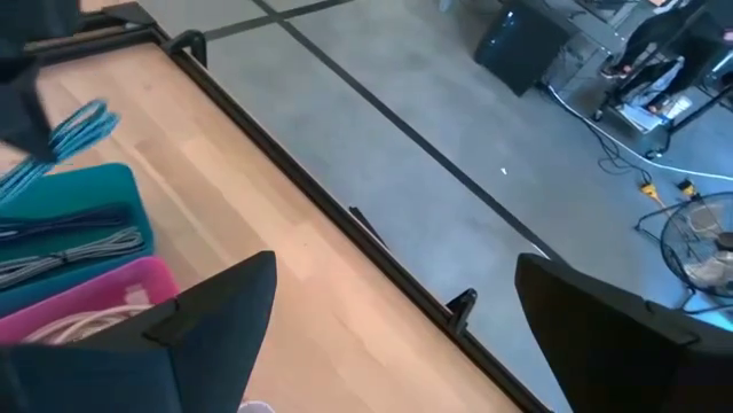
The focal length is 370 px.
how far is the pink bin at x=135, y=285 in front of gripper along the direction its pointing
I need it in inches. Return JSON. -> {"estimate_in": 9.8}
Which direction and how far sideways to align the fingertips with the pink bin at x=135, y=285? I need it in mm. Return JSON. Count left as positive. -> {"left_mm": 261}
